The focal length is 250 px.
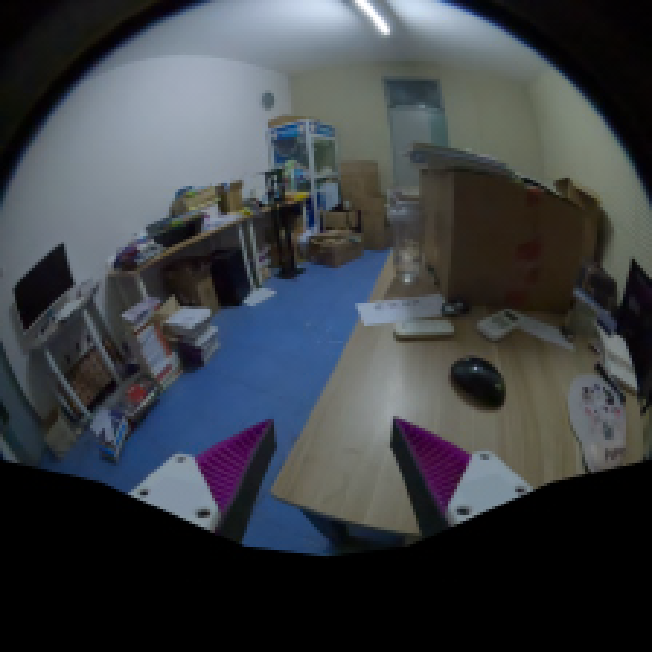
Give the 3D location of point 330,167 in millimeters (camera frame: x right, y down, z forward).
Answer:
(60, -2448, 3408)

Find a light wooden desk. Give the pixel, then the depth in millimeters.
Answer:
(394, 408), 336 millimeters

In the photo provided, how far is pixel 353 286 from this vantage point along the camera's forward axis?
2346mm

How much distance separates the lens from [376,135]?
121.22 inches

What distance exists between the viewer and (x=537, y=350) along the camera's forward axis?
38.1cm

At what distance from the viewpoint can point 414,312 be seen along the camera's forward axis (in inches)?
21.07

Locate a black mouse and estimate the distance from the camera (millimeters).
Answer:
(478, 379), 321 millimeters

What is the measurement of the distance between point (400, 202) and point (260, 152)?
3.293 metres

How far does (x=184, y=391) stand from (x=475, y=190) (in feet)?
5.461

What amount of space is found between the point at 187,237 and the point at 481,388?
79.78 inches

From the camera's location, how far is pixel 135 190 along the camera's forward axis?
146.5 centimetres

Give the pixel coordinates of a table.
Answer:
(187, 245)

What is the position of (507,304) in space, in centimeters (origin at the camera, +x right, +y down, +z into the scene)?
(45.0, -5.3, 51.3)

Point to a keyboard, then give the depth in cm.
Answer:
(426, 327), 46.5 cm

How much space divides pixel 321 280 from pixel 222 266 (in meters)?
0.973

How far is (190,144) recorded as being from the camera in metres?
1.828

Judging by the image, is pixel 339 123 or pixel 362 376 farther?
pixel 339 123

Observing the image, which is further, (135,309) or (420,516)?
(135,309)

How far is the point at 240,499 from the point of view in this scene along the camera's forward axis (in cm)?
8.4

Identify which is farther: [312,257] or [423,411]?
[312,257]

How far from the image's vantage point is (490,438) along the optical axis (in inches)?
10.35
